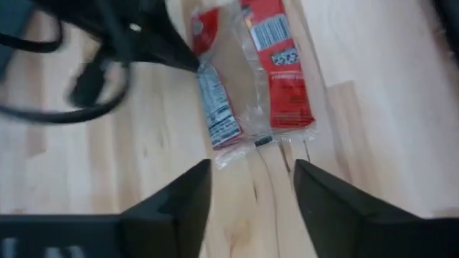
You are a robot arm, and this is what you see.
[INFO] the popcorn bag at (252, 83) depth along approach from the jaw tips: 152 mm.
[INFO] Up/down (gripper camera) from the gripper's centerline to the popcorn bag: Up.
